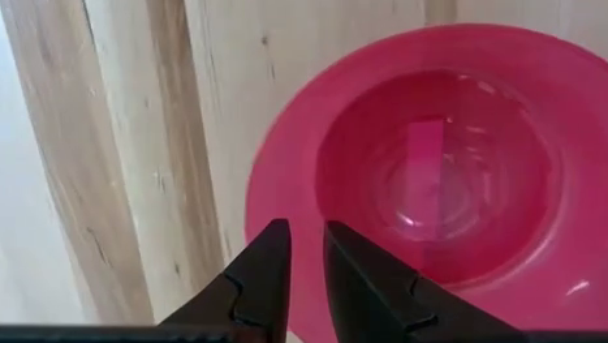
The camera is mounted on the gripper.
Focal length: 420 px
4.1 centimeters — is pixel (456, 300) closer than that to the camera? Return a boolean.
False
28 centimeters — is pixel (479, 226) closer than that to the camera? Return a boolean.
True
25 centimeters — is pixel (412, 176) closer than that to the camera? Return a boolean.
True
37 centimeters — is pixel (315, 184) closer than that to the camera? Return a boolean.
True
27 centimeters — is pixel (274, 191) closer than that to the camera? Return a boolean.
True
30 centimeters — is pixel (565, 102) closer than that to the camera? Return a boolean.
True
